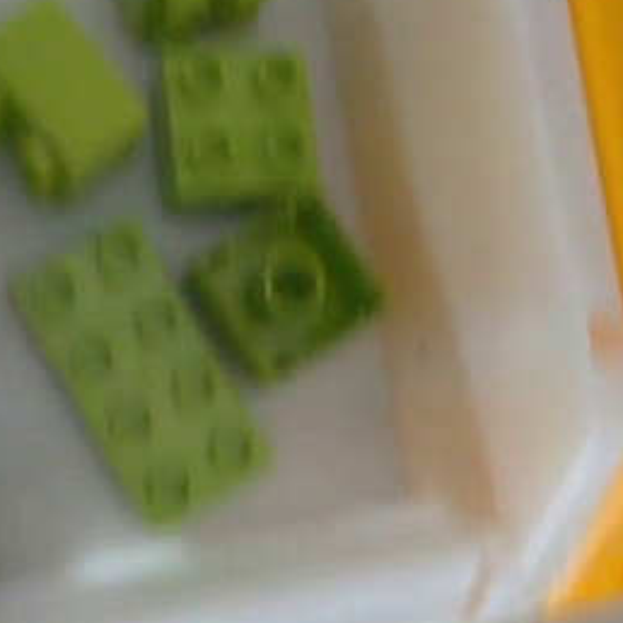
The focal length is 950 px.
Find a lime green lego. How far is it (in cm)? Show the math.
Position in the image: (114, 329)
Edges: (70, 252), (214, 499)
Size in the image = √((214 - 70)² + (499 - 252)²) = 286 px
Physical size ≈ 6.1 cm
Distance = focal length × physical size / size in the image = 950 × 6.1 / 286 = 20.3 cm
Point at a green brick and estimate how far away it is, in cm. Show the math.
Position in the image: (233, 124)
Edges: (237, 49), (237, 204)
Size in the image = 204 - 49 = 155 px
Physical size ≈ 3.3 cm
Distance = focal length × physical size / size in the image = 950 × 3.3 / 155 = 20.2 cm
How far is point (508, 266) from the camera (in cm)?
16.9
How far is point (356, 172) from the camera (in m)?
0.225
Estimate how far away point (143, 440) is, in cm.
20.3
